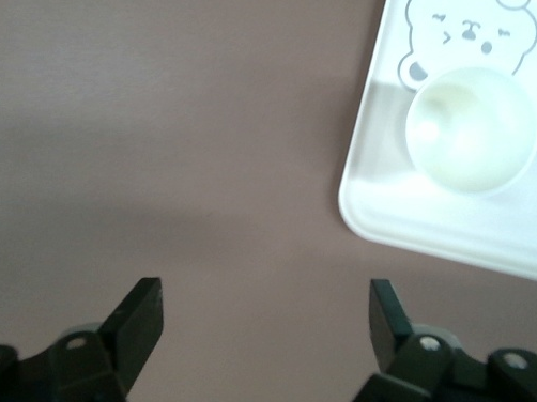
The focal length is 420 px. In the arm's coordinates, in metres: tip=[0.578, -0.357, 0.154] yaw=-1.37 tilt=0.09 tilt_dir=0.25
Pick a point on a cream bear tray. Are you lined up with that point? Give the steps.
Cream bear tray: pixel (457, 11)
Where the gripper would land: (279, 230)
Gap right in the image ≈ 0.138 m
Gap up in the image ≈ 0.166 m
Image right, in the arm's axes = (cos(yaw), sin(yaw)) = (cos(-1.37), sin(-1.37)) = (0.199, -0.980)
Image up, in the arm's axes = (-sin(yaw), cos(yaw)) = (0.980, 0.199)
Move = gap right × image right + gap up × image up = 0.138 × (0.199, -0.980) + 0.166 × (0.980, 0.199) = (0.190, -0.102) m
New position = tip + move = (0.578, -0.357) + (0.190, -0.102) = (0.768, -0.459) m
Distance to move = √(0.190² + (-0.102)²) = 0.216 m
Lined up (within 0.02 m)? 0.216 ≥ 0.02, so no
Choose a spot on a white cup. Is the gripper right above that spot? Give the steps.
White cup: pixel (472, 119)
Where the gripper would land: (279, 230)
Gap right in the image ≈ 0.148 m
Gap up in the image ≈ 0.083 m
Image right, in the arm's axes = (cos(yaw), sin(yaw)) = (cos(-1.37), sin(-1.37)) = (0.199, -0.980)
Image up, in the arm's axes = (-sin(yaw), cos(yaw)) = (0.980, 0.199)
Move = gap right × image right + gap up × image up = 0.148 × (0.199, -0.980) + 0.083 × (0.980, 0.199) = (0.111, -0.129) m
New position = tip + move = (0.578, -0.357) + (0.111, -0.129) = (0.689, -0.486) m
Distance to move = √(0.111² + (-0.129)²) = 0.170 m
Lined up (within 0.02 m)? 0.170 ≥ 0.02, so no
